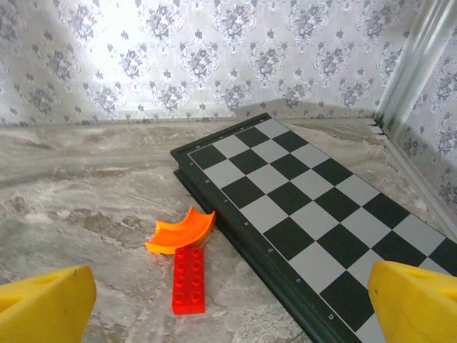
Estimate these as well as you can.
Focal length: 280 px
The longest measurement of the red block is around six centimetres.
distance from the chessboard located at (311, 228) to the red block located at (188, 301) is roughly fifteen centimetres
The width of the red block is three centimetres.
